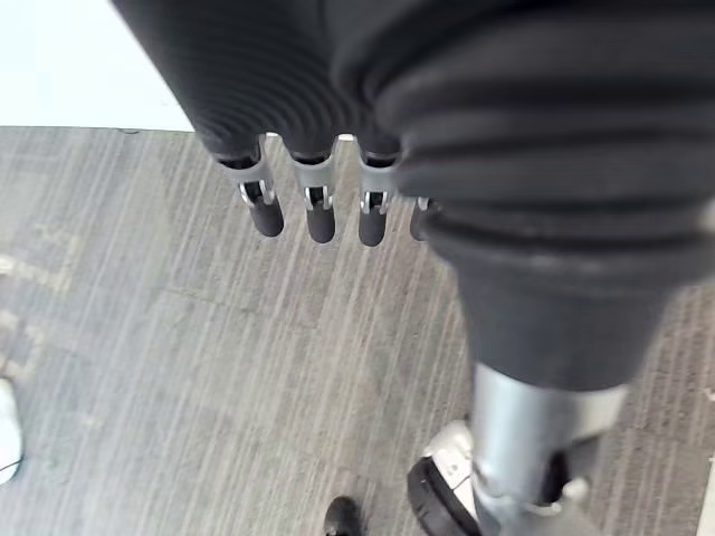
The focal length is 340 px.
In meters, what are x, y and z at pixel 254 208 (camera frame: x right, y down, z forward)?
(-0.056, -0.032, 0.168)

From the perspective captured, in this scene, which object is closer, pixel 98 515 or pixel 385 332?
pixel 385 332

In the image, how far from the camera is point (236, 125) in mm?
93

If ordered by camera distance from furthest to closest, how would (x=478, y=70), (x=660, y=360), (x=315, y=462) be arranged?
(x=315, y=462)
(x=660, y=360)
(x=478, y=70)

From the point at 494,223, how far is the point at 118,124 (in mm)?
1283

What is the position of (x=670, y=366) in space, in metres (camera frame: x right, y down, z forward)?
(0.459, 0.145, 0.516)

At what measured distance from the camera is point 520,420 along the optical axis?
0.412ft

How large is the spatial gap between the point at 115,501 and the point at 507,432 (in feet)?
3.156

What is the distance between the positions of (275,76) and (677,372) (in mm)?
683

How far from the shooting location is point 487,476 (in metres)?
0.153

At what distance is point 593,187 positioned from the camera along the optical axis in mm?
61

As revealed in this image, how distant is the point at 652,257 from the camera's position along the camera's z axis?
6.5 cm

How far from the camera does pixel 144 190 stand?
3.007 feet

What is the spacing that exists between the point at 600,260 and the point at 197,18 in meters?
0.087

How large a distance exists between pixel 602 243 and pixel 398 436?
2.058 feet

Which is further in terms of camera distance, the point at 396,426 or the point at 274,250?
the point at 274,250

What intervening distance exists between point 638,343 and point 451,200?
0.058 meters

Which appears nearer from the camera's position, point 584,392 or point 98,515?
point 584,392

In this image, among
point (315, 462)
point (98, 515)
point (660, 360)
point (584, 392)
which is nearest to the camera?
point (584, 392)

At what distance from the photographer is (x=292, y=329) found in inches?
28.23

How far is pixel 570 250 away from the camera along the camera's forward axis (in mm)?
67

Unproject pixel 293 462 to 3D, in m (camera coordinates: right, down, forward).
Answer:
(-0.145, 0.370, 0.658)

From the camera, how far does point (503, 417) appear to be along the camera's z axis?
0.425 feet
